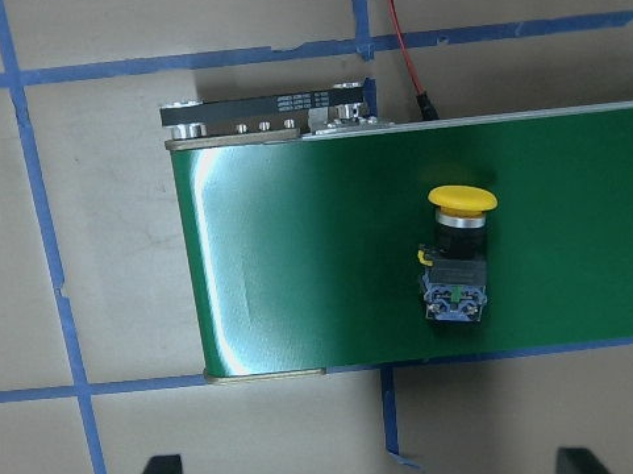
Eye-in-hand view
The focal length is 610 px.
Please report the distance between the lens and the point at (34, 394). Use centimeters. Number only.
48.1
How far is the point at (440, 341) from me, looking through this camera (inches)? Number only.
15.4
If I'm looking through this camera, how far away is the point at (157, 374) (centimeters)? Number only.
47.8
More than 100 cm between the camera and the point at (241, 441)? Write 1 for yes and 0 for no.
0
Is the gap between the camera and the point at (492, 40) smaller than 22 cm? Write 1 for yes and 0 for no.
0
